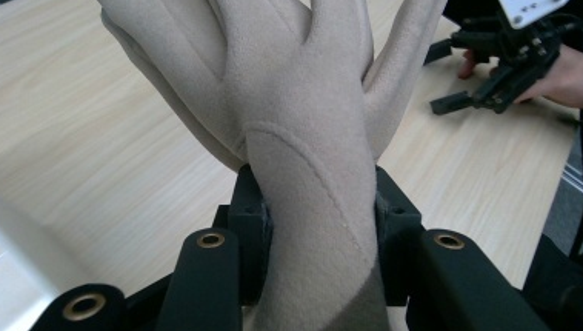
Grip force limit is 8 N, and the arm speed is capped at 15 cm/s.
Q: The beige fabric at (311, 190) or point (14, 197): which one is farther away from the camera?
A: That's point (14, 197).
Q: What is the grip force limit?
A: The grip force limit is 8 N.
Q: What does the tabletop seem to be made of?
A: Light wood or wood laminate
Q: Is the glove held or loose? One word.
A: Held
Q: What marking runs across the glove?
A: A curved, raised seam runs across it.
